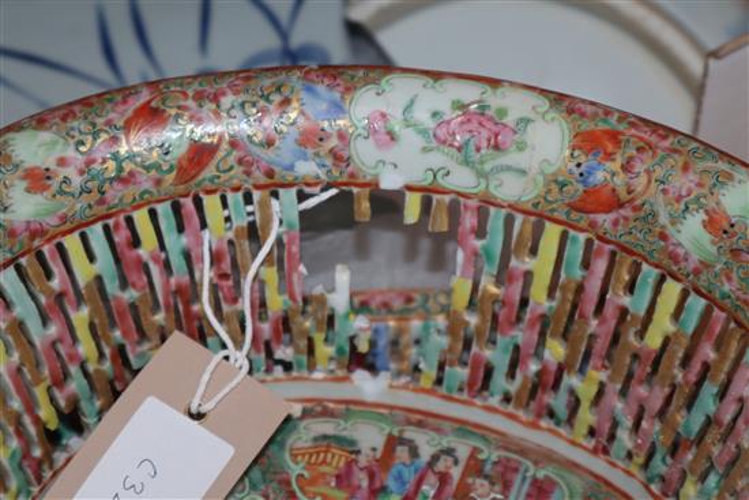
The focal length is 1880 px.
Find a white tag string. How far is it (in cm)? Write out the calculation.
Pixel: (247, 307)
Opposite edges: (195, 413), (277, 200)
Apparent size = √((277 - 195)² + (413 - 200)²) = 228 px
Actual size ≈ 6.2 cm
Depth = focal length × actual size / apparent size = 1880 × 6.2 / 228 = 51.1 cm
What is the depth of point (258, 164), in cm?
49.8
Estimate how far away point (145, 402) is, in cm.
50.8
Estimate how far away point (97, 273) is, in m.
0.507
